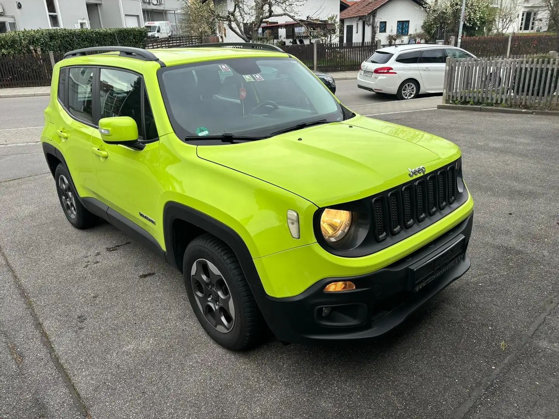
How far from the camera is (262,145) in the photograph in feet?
9.30

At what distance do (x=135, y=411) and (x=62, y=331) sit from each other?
3.66 feet

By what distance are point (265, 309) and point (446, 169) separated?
4.87 ft

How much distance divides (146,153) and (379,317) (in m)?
1.94

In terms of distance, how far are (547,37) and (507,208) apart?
81.3 feet

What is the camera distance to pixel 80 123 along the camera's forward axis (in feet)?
13.5

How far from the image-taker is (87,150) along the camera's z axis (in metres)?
3.97

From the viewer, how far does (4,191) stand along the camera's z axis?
6.56 meters

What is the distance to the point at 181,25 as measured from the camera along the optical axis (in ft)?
126

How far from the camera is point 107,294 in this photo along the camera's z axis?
3723 millimetres

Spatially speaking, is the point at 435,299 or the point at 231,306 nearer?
the point at 231,306

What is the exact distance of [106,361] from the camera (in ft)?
9.55

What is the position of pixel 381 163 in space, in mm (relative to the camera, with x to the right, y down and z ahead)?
(600, -273, 2562)

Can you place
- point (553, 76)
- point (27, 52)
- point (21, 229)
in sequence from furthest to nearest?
point (27, 52) → point (553, 76) → point (21, 229)

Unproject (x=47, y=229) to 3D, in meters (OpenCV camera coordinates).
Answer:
(-2.73, 0.24, 5.12)

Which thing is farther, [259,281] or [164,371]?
[164,371]

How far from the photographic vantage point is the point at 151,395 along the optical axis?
2.60 metres

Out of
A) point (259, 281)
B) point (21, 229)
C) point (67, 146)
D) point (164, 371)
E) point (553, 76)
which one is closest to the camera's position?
point (259, 281)

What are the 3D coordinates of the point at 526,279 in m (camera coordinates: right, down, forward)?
(2.03, 0.57, 3.57)

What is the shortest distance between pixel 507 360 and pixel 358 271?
4.17 feet

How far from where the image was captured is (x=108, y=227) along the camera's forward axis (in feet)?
16.9

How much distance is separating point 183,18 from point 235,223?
131 feet

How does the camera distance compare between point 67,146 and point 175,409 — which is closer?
point 175,409
